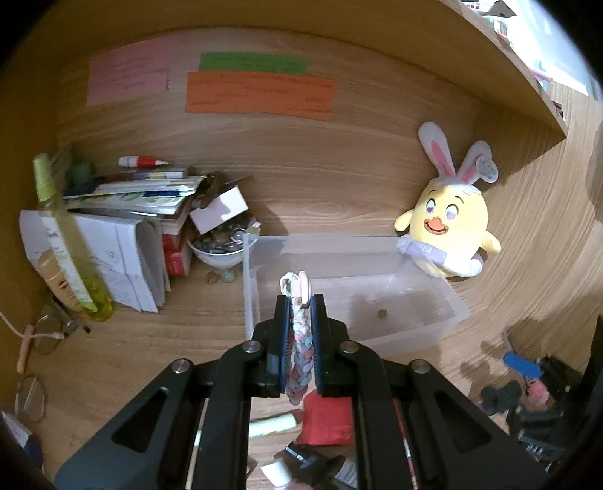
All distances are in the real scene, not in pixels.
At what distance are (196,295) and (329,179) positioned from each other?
27.4 centimetres

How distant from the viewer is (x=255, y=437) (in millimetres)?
158

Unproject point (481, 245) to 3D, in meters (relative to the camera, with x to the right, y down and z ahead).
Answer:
(0.309, 0.004, 0.308)

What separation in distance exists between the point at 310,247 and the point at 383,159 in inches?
8.27

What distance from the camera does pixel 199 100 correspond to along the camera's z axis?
25.3 cm

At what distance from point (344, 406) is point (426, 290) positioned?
0.21 m

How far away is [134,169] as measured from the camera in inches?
10.39

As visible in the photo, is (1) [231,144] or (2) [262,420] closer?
(2) [262,420]

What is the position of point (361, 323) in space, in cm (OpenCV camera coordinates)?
(8.1, 10.8, 29.0)

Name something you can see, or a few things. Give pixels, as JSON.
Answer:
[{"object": "spray bottle", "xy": [64, 241]}, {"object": "pastel braided cord", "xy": [302, 339]}, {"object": "clear plastic bin", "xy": [449, 302]}]

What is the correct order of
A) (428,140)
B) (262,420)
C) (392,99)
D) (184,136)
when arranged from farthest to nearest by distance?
(428,140) → (392,99) → (184,136) → (262,420)

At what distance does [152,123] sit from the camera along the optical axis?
24.9 centimetres

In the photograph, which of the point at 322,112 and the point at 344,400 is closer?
the point at 344,400

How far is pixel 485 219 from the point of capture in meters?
0.30

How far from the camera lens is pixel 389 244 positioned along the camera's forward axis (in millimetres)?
338

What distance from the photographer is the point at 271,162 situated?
0.34 meters

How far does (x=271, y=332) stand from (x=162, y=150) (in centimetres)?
32.3

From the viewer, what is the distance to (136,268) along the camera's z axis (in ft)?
0.65
